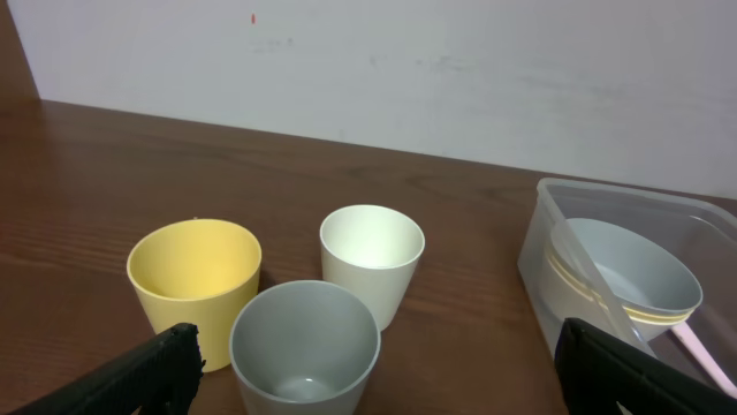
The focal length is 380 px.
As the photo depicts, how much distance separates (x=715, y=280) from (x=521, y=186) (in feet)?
0.868

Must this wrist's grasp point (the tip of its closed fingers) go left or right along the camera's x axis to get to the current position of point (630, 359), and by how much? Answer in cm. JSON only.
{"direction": "right", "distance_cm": 4.8}

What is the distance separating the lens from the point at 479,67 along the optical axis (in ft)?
1.767

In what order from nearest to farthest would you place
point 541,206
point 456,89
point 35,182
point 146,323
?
point 146,323 < point 541,206 < point 35,182 < point 456,89

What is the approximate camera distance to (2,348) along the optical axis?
25.0 centimetres

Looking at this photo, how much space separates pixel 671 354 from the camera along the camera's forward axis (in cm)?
32.3

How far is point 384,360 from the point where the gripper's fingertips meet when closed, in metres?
0.205

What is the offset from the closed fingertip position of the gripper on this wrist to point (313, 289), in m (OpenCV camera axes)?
(-0.034, 0.015, 0.130)

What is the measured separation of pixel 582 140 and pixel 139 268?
613mm

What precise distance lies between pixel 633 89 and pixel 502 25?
0.221 meters

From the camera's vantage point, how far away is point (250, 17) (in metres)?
0.524

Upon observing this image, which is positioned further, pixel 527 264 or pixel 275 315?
pixel 527 264

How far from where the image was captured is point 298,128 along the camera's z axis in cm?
60.5

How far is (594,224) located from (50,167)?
61.0 cm

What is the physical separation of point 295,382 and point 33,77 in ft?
2.200

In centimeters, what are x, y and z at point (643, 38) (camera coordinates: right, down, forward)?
(37.1, -23.3, 50.7)

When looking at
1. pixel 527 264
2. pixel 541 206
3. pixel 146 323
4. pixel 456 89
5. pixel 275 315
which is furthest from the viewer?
pixel 456 89

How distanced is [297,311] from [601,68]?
21.56 inches

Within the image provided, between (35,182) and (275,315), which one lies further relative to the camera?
(35,182)

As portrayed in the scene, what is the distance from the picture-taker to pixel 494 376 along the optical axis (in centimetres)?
28.3

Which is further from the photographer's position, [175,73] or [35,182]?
[175,73]

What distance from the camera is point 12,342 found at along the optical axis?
25.4 cm

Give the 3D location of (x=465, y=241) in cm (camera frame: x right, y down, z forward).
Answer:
(10.7, 3.8, 42.7)

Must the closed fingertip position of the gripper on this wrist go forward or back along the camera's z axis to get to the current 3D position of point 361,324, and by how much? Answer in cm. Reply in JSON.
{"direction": "forward", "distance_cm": 12.3}

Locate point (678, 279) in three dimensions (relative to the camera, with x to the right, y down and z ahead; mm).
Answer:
(264, 61, 318)

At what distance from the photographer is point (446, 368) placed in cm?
28.3

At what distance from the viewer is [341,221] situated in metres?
0.294
